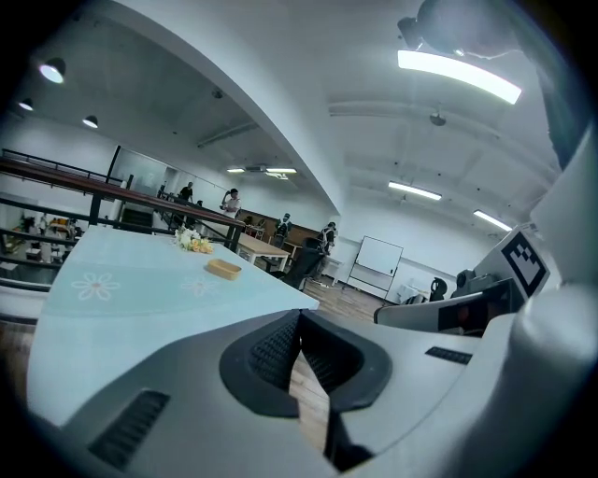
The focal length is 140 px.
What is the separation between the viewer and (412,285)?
3.428 meters

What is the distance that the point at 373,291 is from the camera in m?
3.889

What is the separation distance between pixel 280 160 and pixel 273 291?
4964mm

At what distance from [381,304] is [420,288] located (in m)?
1.380

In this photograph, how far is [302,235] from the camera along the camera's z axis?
513.1cm

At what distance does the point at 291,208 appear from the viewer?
5.384m

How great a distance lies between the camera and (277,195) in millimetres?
5651

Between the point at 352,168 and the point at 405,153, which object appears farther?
the point at 352,168

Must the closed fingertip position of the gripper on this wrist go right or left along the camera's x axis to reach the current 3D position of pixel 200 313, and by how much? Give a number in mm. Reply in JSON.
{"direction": "left", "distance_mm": 303}

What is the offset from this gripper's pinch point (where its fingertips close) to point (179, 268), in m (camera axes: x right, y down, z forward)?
(-0.541, 0.066, 0.418)

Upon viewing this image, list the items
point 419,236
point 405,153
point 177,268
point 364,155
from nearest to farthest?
point 177,268
point 405,153
point 364,155
point 419,236

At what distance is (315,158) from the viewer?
2.172 metres

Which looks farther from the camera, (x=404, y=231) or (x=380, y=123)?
(x=404, y=231)

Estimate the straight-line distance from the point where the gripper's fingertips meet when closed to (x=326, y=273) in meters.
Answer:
4.642

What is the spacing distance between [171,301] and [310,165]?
7.750 ft

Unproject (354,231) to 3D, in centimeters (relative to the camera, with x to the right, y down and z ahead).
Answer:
(181.1, -32.4, 430.8)

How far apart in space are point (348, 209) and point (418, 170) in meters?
2.351

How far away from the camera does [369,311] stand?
2751mm

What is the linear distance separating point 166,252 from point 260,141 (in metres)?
4.413

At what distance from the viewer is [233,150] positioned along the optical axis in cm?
457.7

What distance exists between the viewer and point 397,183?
258.7cm

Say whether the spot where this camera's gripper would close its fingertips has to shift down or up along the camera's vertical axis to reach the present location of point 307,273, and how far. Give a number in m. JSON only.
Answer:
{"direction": "down", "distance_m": 0.334}

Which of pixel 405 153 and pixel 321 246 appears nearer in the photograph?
pixel 321 246

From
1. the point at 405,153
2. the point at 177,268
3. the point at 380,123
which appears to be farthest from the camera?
the point at 405,153

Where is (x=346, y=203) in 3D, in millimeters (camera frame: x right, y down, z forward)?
(1623, -1312, 4498)

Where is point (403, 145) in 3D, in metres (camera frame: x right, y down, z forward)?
(2.084, -1.923, 2.080)

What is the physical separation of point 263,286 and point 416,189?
346.2cm
